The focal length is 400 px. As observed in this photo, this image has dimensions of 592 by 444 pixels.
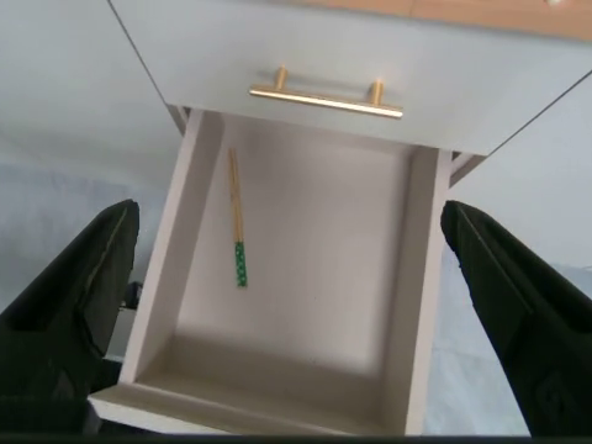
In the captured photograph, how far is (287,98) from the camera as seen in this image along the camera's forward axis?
14.88 inches

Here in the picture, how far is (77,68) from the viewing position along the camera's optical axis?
1.343 ft

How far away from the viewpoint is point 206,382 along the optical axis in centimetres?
58.2

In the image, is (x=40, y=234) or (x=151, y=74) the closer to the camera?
(x=151, y=74)

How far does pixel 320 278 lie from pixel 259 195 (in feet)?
0.540

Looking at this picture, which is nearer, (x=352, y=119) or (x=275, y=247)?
(x=352, y=119)

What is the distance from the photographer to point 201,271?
62.8 cm

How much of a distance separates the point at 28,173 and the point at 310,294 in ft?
2.869

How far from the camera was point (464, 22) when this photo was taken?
0.268 metres

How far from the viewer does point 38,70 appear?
1.407ft

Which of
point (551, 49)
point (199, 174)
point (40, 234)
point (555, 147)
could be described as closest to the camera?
point (551, 49)

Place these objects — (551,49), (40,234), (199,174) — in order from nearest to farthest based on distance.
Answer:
(551,49) → (199,174) → (40,234)

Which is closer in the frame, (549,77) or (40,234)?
(549,77)

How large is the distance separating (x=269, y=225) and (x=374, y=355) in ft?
0.829

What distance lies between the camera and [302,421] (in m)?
0.524

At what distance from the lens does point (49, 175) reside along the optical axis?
1.019 metres

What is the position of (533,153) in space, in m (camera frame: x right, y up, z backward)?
(0.254, 0.074, -0.453)

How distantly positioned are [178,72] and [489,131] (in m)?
0.318

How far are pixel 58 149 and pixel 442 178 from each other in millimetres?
662

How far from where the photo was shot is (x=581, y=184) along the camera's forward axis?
0.509 m

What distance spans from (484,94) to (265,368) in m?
0.452

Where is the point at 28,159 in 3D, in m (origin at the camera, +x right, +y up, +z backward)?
(-0.585, 0.137, -0.834)

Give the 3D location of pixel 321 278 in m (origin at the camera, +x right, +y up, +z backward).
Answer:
(0.037, -0.087, -0.631)
